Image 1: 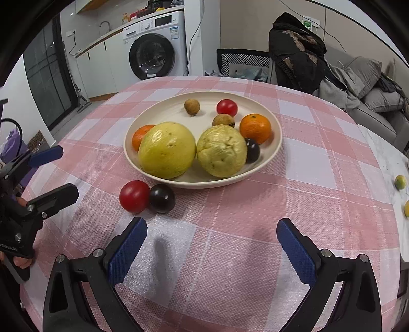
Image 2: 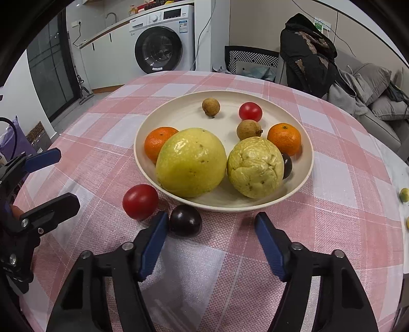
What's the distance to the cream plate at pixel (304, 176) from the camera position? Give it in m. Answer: 0.122
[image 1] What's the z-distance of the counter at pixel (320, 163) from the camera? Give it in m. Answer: 0.172
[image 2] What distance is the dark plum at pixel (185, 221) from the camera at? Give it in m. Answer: 0.104
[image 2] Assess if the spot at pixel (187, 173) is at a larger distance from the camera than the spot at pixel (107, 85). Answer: No.
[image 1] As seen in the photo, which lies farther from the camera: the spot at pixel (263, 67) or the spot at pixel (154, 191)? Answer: spot at pixel (263, 67)
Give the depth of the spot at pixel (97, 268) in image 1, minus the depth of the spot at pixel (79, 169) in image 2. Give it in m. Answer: -0.112
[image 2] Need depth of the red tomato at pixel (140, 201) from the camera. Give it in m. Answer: 0.109
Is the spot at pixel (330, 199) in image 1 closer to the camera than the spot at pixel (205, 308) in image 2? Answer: No.
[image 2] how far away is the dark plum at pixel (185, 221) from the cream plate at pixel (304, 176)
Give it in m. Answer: 0.106
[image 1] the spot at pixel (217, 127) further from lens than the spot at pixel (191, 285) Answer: Yes.
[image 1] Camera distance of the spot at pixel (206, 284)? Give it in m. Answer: 0.099
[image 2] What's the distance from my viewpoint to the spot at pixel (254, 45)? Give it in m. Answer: 1.109
